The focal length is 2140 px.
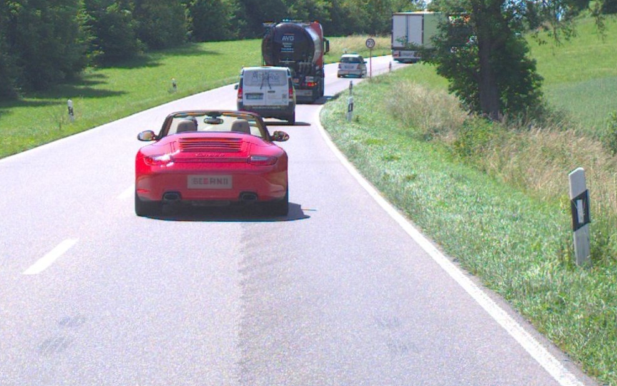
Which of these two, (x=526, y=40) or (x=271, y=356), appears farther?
(x=526, y=40)

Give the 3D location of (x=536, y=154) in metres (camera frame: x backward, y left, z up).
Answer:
(-46.96, -5.00, 0.84)

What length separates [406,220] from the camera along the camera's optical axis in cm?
2510

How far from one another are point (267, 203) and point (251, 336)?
1097 cm

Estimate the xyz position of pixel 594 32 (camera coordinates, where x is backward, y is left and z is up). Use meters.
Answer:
(-62.06, -8.29, 4.61)

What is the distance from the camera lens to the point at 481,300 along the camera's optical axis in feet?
52.9

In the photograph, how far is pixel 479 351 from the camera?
42.2 ft

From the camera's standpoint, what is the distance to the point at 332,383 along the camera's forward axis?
452 inches

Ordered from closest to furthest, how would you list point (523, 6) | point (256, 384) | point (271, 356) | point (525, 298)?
point (256, 384) → point (271, 356) → point (525, 298) → point (523, 6)

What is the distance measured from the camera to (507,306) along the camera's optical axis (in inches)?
617

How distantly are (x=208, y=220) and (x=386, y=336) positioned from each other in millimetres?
11214

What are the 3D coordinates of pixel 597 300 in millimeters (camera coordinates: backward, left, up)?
(-14574, -1964, -723)

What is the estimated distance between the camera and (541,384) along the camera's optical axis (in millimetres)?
11454

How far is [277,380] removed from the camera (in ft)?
37.6

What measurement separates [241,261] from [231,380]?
7.65 meters

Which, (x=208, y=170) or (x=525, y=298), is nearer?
(x=525, y=298)

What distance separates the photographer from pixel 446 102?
75475 mm

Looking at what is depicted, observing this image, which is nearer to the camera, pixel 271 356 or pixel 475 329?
pixel 271 356

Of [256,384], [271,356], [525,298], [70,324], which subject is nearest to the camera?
[256,384]

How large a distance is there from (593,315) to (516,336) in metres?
0.87

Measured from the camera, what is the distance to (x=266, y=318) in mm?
14670

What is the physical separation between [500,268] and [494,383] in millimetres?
6427

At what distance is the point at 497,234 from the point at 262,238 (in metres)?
2.70
